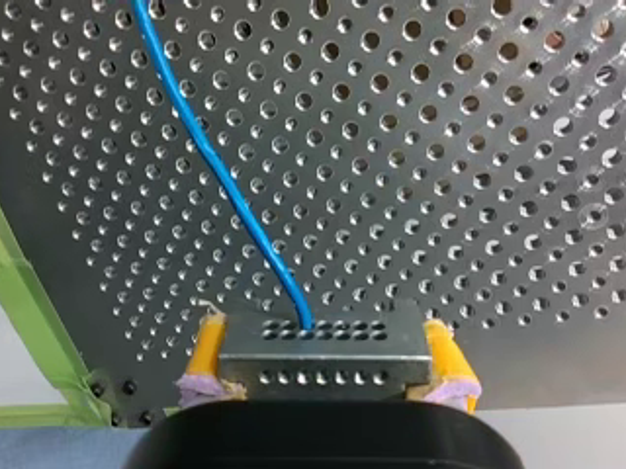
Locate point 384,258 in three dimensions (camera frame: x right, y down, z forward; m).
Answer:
(0.042, 0.014, 0.345)

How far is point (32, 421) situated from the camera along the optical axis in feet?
1.64

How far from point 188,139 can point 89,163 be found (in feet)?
0.22

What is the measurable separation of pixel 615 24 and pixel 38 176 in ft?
1.06

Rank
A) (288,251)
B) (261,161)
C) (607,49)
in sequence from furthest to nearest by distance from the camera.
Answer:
(288,251) > (261,161) > (607,49)

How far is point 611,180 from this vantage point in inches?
11.44

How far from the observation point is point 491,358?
357 millimetres

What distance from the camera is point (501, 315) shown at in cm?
34.0

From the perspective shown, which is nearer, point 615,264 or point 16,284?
point 615,264

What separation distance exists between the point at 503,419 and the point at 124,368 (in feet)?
0.88

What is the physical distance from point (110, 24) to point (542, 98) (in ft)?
0.72

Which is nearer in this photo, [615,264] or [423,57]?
[423,57]

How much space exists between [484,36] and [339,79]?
71mm

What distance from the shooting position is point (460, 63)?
28.3cm

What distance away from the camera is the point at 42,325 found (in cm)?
42.8

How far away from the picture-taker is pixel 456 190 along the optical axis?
311mm

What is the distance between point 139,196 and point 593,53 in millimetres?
253

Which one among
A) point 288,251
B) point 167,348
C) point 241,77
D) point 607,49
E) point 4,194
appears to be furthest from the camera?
point 167,348

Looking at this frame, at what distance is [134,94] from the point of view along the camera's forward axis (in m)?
0.33

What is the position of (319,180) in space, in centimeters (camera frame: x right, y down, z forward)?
(0.4, -3.0, 32.5)

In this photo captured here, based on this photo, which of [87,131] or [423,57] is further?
[87,131]

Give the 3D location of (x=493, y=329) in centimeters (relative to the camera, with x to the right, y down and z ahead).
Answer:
(10.7, 5.6, 34.6)

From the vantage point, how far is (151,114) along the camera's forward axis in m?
0.33
